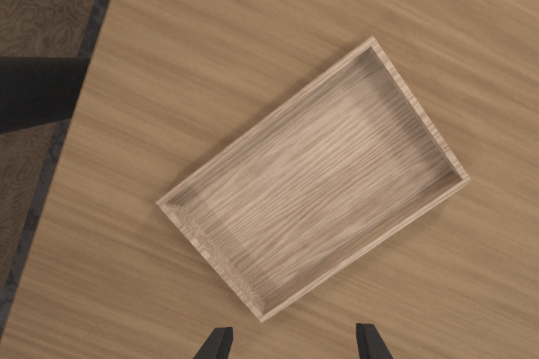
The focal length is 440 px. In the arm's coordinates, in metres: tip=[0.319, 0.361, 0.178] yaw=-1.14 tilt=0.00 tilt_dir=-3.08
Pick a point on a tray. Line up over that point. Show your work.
Tray: at (316, 182)
Spot straight below the gripper: (305, 175)
Offset right in the image ≈ 0.007 m
Offset up in the image ≈ -0.006 m
Image right, in the arm's axes = (cos(yaw), sin(yaw)) = (cos(-1.14), sin(-1.14)) = (0.418, -0.909)
Image up, in the arm's axes = (-sin(yaw), cos(yaw)) = (0.909, 0.418)
Move = offset right · image right + offset up · image up = 0.007 · (0.418, -0.909) + (-0.006) · (0.909, 0.418) = (-0.003, -0.009) m
New position = tip + move = (0.319, 0.361) + (-0.003, -0.009) = (0.316, 0.352) m
Length of the move = √((-0.003)² + (-0.009)²) = 0.009 m
Lined up to begin with (within 0.02 m)? 0.009 < 0.02, so yes
